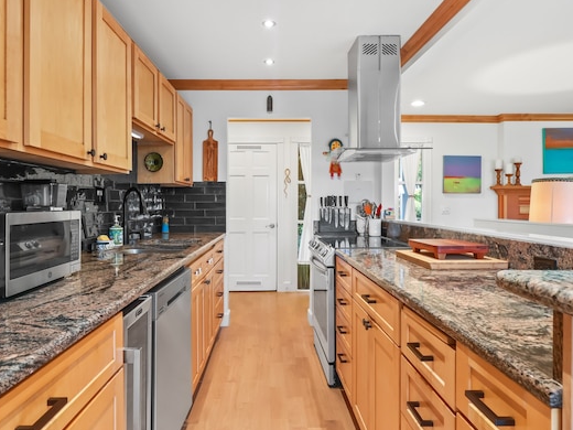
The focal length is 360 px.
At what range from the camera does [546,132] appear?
541cm

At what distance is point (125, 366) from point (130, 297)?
222 millimetres

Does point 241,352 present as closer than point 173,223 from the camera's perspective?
Yes

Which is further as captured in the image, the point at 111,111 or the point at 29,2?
the point at 111,111

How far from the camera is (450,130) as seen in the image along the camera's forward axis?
5.39m

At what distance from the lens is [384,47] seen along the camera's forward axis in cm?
275

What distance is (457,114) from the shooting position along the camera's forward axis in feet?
17.4

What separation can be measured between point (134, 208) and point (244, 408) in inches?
70.2

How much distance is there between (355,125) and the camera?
2.91 meters

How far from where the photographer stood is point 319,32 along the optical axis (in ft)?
8.54

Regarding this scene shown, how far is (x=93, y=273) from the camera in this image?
146cm

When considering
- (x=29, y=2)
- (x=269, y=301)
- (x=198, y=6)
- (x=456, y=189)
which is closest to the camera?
(x=29, y=2)

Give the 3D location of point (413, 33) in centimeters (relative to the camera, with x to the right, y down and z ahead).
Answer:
(96, -137, 272)

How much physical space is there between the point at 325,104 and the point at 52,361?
11.0 ft

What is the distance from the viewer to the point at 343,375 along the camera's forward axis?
7.31 feet

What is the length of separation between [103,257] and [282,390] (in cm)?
140

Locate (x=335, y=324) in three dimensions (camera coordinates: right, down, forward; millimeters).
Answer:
(326, 735, 2434)

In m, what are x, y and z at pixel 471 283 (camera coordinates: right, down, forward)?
(0.68, 0.25, 1.37)

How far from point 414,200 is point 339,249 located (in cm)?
348

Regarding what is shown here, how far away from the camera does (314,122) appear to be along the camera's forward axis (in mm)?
3646

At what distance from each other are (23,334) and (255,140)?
13.9ft

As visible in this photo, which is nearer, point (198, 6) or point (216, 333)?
point (198, 6)

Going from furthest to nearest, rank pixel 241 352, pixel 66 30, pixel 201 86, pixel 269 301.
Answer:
1. pixel 269 301
2. pixel 201 86
3. pixel 241 352
4. pixel 66 30
